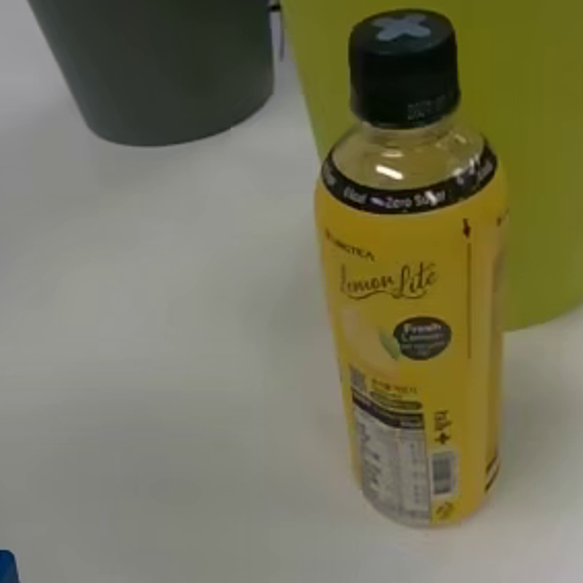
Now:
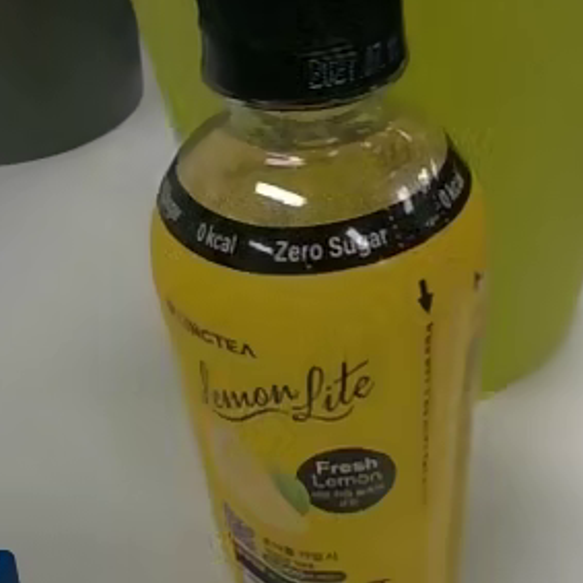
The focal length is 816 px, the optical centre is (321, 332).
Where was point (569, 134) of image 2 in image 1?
out of view
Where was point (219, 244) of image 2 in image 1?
[356, 198]
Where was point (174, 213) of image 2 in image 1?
[331, 181]
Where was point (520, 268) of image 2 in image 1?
[558, 227]
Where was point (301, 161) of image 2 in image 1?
[401, 154]
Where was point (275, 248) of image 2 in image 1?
[385, 200]
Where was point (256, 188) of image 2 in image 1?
[376, 168]
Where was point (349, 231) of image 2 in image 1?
[425, 192]
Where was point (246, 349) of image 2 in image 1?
[368, 254]
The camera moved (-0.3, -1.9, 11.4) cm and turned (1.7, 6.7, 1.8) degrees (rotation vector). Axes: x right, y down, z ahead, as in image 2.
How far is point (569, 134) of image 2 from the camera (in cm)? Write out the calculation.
Match in image 1: out of view, so can't triangulate
Depth by eye ~ 23.8 cm
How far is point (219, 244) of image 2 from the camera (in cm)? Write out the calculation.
Match in image 1: (356, 198)
Lens distortion: small
Without the rotation = (356, 198) rotated by (-1.7, -6.7, -1.8) degrees = (257, 223)
Shift in x = 257 - 219 = 38 px
Pixels from centre = 257 - 321 = -64 px
Depth = (focal length * move right - pixels from centre * move ahead) / shift = (816 * (-0.3) - (-64) * 11.4) / 38 = (-244.8 - (-729.6)) / 38 = 484.8 / 38 = 12.8 cm
